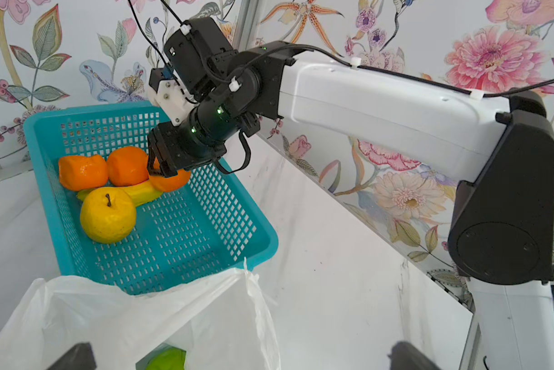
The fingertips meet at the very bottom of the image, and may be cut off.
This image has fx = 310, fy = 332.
Q: Should the TCP slide left or right to align with the plastic bag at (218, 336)?
1. left
2. right
A: 1. left
Q: How far forward until the jaws are level with the plastic bag?
1. 10 cm
2. 17 cm
A: 1. 10 cm
